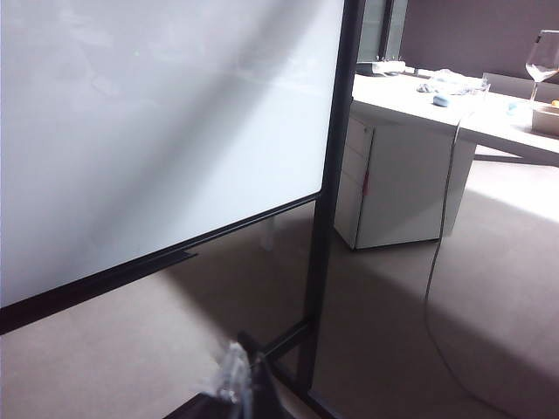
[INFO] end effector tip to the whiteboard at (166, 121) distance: 43 cm
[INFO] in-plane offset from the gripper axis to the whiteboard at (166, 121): left: 14 cm; down: 6 cm
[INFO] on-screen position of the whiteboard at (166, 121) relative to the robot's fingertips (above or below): above
